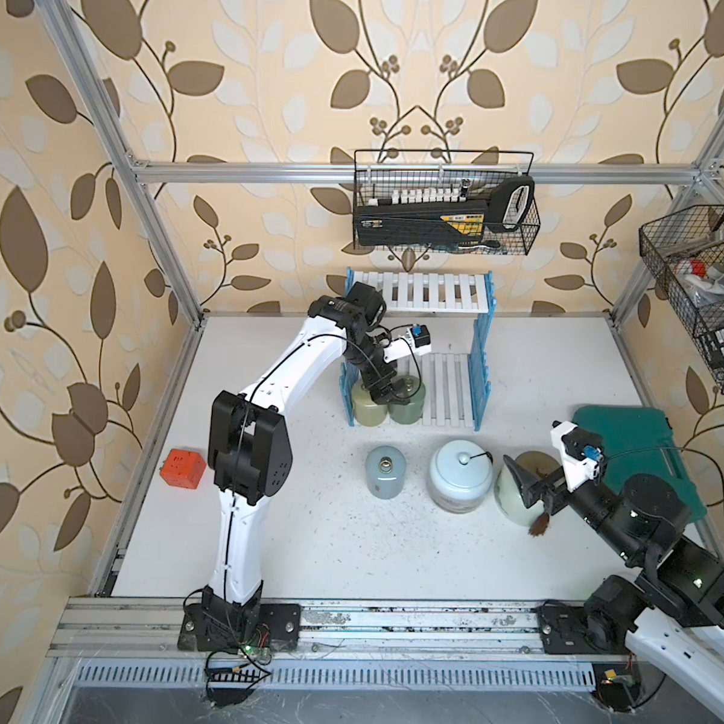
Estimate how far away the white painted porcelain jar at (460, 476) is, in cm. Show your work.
True span: about 13.5 cm
Edges: (460, 439), (460, 513)
Span in the image = 513 - 439 = 74 px
Focal length: about 440 px
Depth = focal length * true span / span in the image = 440 * 13.5 / 74 = 80.3 cm
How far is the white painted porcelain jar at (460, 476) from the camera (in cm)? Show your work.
True span: about 12.0 cm
Edges: (427, 476), (492, 476)
Span in the image = 492 - 427 = 65 px
Depth = focal length * true span / span in the image = 440 * 12.0 / 65 = 81.2 cm
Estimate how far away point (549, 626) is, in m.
0.75
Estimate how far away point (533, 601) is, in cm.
78.7
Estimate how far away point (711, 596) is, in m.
0.50
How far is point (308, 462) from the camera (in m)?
0.96
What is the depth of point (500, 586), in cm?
80.7
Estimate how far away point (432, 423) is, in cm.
99.7
